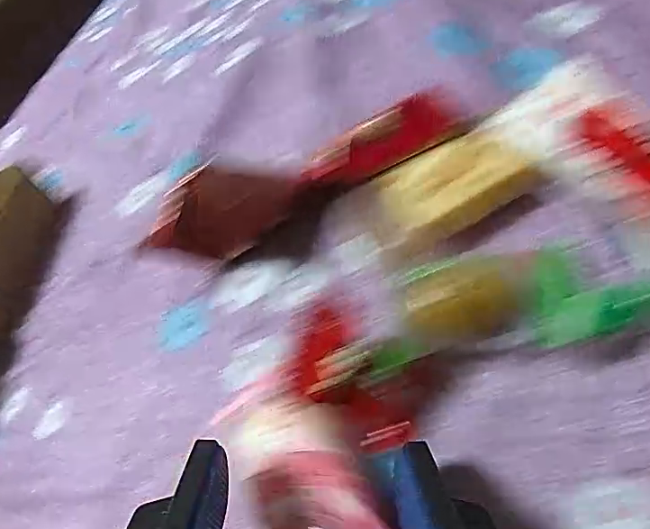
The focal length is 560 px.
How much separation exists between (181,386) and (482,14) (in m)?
0.193

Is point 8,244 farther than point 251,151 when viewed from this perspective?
Yes

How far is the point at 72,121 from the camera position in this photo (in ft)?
1.292

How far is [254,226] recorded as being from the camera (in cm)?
18.5

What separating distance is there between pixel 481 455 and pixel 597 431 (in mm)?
28

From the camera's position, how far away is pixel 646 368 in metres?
0.111

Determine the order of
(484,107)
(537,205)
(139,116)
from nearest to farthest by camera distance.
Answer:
(537,205) < (484,107) < (139,116)

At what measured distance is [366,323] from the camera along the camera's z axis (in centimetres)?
16.0

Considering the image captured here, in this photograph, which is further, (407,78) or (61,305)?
(61,305)

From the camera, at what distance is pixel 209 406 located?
0.171 meters

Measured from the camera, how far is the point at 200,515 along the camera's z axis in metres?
0.088

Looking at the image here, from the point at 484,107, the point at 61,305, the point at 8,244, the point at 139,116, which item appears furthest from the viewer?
the point at 139,116

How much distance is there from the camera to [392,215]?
0.166m

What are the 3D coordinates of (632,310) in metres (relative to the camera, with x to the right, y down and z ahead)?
(0.067, 0.009, 0.107)

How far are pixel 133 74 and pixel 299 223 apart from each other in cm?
25.8

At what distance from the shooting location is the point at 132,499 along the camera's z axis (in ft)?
0.537

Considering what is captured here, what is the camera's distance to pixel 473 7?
0.717ft

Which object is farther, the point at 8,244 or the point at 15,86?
the point at 15,86

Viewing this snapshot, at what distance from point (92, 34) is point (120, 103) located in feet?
0.869

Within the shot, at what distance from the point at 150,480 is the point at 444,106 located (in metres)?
0.153

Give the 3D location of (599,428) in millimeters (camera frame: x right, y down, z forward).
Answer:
(63, 36, 111)

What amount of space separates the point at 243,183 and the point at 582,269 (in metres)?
0.113

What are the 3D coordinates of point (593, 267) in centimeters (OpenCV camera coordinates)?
(7.1, 0.0, 13.3)
